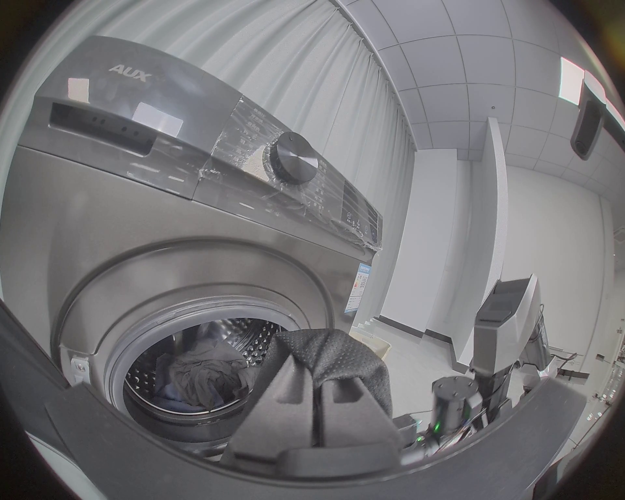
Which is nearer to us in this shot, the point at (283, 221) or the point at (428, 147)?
Between the point at (283, 221) and the point at (428, 147), the one more in the foreground is the point at (283, 221).
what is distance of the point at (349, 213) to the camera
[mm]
The camera is separated from the point at (349, 213) by 278 mm.
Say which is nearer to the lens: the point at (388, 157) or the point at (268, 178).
In the depth comparison of the point at (388, 157) and the point at (268, 178), the closer one is the point at (268, 178).
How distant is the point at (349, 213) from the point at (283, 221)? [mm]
A string stretched from the point at (283, 221) to the point at (349, 213) would measure 133 mm.
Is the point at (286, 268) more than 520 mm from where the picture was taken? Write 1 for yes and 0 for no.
0
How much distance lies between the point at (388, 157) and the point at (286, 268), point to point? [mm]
Taking depth into account, the point at (388, 157) and the point at (286, 268) are 1919 mm apart.
